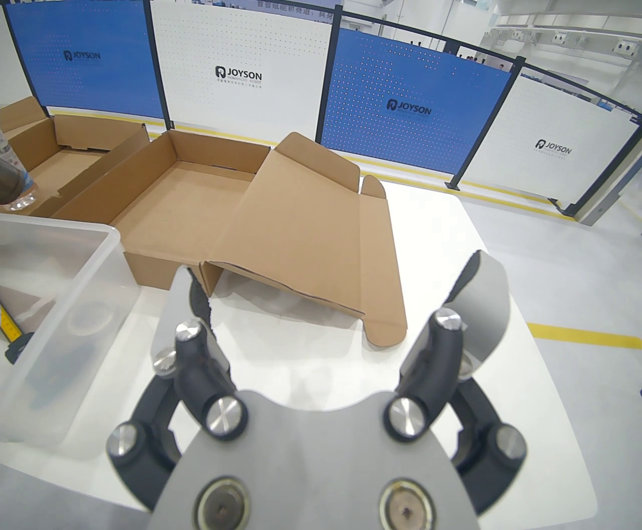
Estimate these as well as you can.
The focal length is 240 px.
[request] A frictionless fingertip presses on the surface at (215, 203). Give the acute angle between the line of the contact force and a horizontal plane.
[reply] approximately 90°
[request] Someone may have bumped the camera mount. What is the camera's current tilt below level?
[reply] approximately 49°
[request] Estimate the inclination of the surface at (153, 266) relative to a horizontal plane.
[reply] approximately 87°
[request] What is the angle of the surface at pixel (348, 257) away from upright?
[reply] approximately 67°
